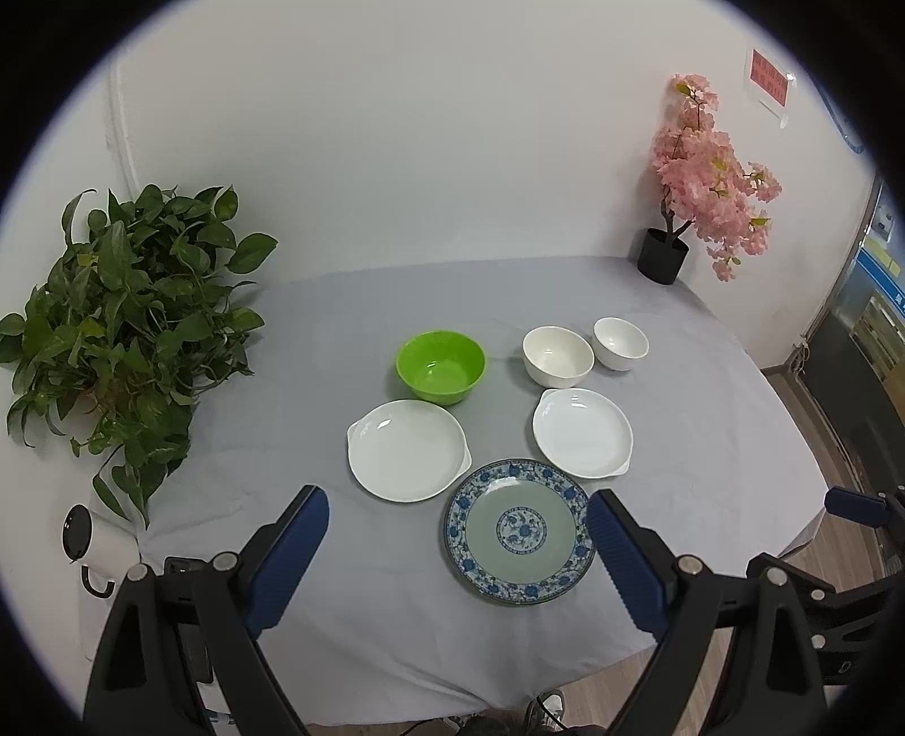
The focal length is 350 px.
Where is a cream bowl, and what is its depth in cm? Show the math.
Position in the image: (557, 356)
Edge pixels: (522, 357), (594, 357)
Size in pixels = 594 - 522 = 72 px
True size ~ 11.1 cm
Distance from the camera = focal length * true size / size in pixels = 350 * 11.1 / 72 = 54.0 cm
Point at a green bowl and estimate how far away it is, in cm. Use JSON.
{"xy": [442, 366], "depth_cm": 50.5}
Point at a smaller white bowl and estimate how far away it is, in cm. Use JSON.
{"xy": [620, 343], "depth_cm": 55.4}
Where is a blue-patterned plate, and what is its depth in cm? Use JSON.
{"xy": [518, 531], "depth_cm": 35.4}
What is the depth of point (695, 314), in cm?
63.9
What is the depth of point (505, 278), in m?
0.67
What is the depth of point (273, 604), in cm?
6.6
